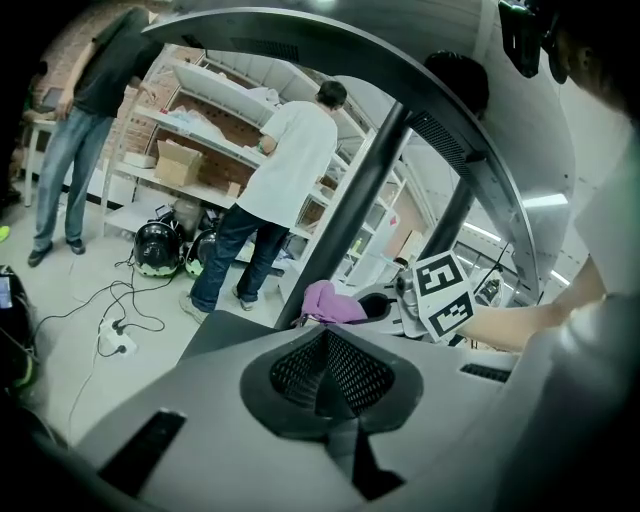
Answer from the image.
point (442, 203) camera range (cm)	335
more distant of point (207, 223) / point (263, 122)	point (263, 122)
point (379, 205) depth (from camera) (cm)	228
less depth (point (233, 164) vs point (372, 216))	point (233, 164)
point (223, 336) z-depth (cm)	18
